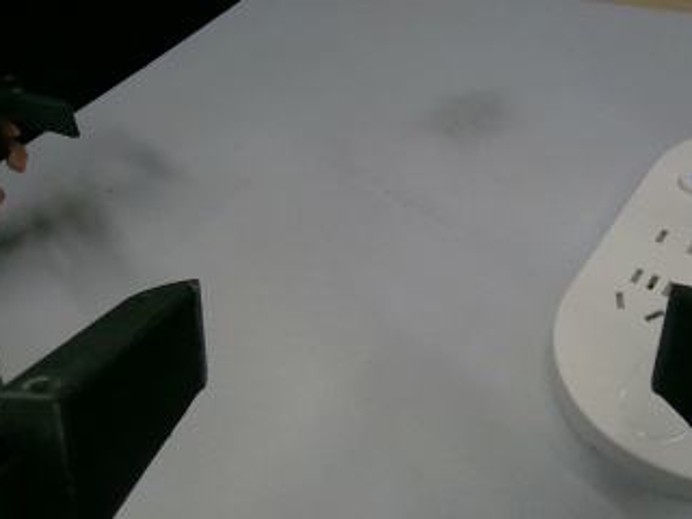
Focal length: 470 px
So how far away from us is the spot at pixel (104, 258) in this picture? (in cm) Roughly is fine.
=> about 37 cm
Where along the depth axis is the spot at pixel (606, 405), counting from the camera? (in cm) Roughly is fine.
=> about 16 cm
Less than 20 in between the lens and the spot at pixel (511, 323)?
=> yes
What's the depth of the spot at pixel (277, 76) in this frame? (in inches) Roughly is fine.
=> about 18 in
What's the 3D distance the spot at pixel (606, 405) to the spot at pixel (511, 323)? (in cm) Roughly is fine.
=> about 7 cm
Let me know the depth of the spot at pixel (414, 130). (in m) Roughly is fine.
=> about 0.33 m
